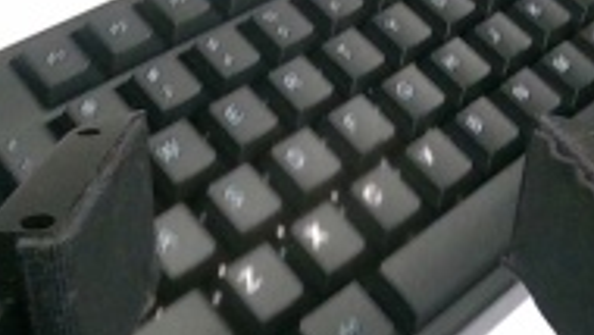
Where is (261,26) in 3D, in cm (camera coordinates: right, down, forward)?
(-1.0, -3.8, 18.8)

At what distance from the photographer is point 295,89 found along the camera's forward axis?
17.7 centimetres

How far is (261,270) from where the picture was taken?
5.84 inches

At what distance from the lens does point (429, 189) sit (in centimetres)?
16.8

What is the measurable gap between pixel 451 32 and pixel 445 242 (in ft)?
0.231

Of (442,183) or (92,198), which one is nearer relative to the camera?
(92,198)

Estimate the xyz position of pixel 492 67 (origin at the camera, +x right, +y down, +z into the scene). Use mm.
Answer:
(56, -28, 197)

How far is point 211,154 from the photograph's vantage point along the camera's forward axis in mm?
162

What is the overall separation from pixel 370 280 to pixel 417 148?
0.125 ft

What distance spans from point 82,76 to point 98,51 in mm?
10

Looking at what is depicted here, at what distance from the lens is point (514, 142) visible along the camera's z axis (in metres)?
0.180

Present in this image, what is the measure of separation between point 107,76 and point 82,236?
106 millimetres

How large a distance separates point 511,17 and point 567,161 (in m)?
0.124

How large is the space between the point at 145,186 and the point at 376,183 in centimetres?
7.2

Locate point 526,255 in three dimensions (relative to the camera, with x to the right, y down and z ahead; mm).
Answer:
(36, 14, 107)

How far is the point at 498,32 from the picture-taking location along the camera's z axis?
0.200 metres

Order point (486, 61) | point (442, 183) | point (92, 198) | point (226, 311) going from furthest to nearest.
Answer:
point (486, 61), point (442, 183), point (226, 311), point (92, 198)

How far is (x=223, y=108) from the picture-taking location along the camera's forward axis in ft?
0.559

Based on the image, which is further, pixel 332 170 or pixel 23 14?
pixel 23 14

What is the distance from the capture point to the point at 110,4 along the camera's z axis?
18.9 cm

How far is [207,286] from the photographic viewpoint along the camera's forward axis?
0.491ft

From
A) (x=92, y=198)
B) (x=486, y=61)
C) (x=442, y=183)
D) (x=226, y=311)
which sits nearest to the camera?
(x=92, y=198)

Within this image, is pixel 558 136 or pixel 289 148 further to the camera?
pixel 289 148
